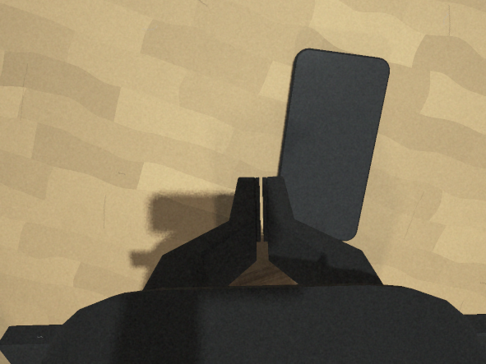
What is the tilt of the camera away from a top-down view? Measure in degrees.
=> 16°
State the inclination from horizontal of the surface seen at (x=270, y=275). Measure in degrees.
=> 90°
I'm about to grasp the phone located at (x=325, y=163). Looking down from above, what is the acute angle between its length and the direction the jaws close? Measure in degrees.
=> 82°
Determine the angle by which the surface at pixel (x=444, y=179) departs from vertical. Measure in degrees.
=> 90°
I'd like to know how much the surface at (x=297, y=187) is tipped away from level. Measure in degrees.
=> 0°
